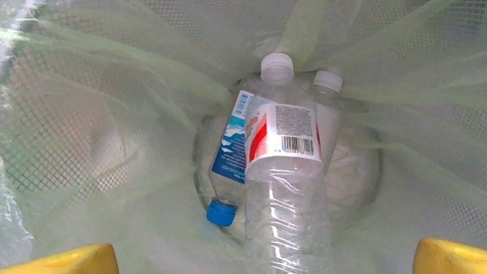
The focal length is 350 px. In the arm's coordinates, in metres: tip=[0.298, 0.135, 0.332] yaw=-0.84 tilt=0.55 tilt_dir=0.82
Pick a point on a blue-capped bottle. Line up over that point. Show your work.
Blue-capped bottle: pixel (230, 166)
Going straight down, the gripper lands at: (277, 199)
Offset right in the image ~ -0.049 m
Offset up in the image ~ 0.024 m
Image right, in the arm's axes = (cos(yaw), sin(yaw)) = (cos(-0.84), sin(-0.84)) = (0.667, -0.745)
Image up, in the arm's axes = (-sin(yaw), cos(yaw)) = (0.745, 0.667)
Move = offset right * image right + offset up * image up = -0.049 * (0.667, -0.745) + 0.024 * (0.745, 0.667) = (-0.015, 0.053) m
Goal = tip + move = (0.298, 0.135) + (-0.015, 0.053) = (0.283, 0.188) m
Length of the move = sqrt((-0.015)**2 + 0.053**2) = 0.055 m
Already lined up (within 0.02 m)? 0.055 >= 0.02, so no
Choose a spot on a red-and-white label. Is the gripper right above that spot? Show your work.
Red-and-white label: pixel (283, 133)
Going straight down, the gripper lands at: (277, 199)
Offset right in the image ~ 0.004 m
Offset up in the image ~ 0.050 m
Image right, in the arm's axes = (cos(yaw), sin(yaw)) = (cos(-0.84), sin(-0.84)) = (0.667, -0.745)
Image up, in the arm's axes = (-sin(yaw), cos(yaw)) = (0.745, 0.667)
Move = offset right * image right + offset up * image up = 0.004 * (0.667, -0.745) + 0.050 * (0.745, 0.667) = (0.040, 0.030) m
Goal = tip + move = (0.298, 0.135) + (0.040, 0.030) = (0.338, 0.165) m
Length of the move = sqrt(0.040**2 + 0.030**2) = 0.050 m
Lined up (within 0.02 m)? 0.050 >= 0.02, so no
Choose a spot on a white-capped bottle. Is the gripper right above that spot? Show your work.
White-capped bottle: pixel (330, 103)
Going straight down, the gripper lands at: (277, 199)
Offset right in the image ~ 0.054 m
Offset up in the image ~ 0.087 m
Image right, in the arm's axes = (cos(yaw), sin(yaw)) = (cos(-0.84), sin(-0.84)) = (0.667, -0.745)
Image up, in the arm's axes = (-sin(yaw), cos(yaw)) = (0.745, 0.667)
Move = offset right * image right + offset up * image up = 0.054 * (0.667, -0.745) + 0.087 * (0.745, 0.667) = (0.101, 0.018) m
Goal = tip + move = (0.298, 0.135) + (0.101, 0.018) = (0.399, 0.153) m
Length of the move = sqrt(0.101**2 + 0.018**2) = 0.103 m
Lined up (within 0.02 m)? 0.103 >= 0.02, so no
